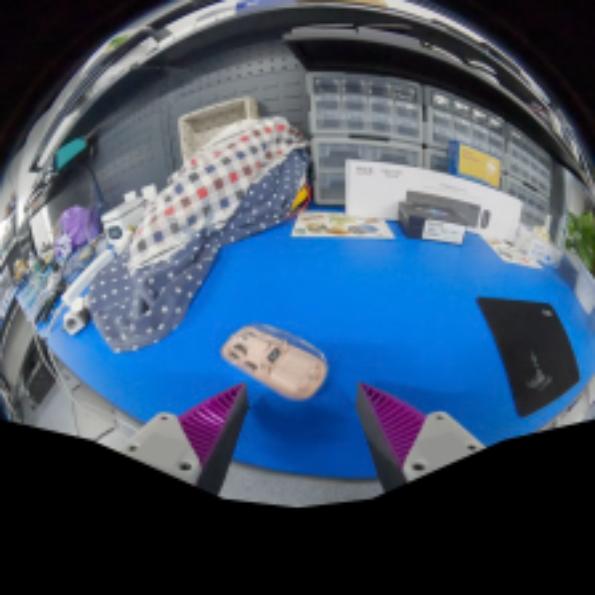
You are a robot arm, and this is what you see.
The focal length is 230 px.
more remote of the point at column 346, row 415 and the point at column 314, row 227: The point at column 314, row 227
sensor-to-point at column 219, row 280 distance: 36 cm
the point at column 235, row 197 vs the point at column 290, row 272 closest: The point at column 290, row 272
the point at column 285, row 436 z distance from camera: 17 cm
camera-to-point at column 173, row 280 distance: 29 cm
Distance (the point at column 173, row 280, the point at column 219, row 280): 9 cm
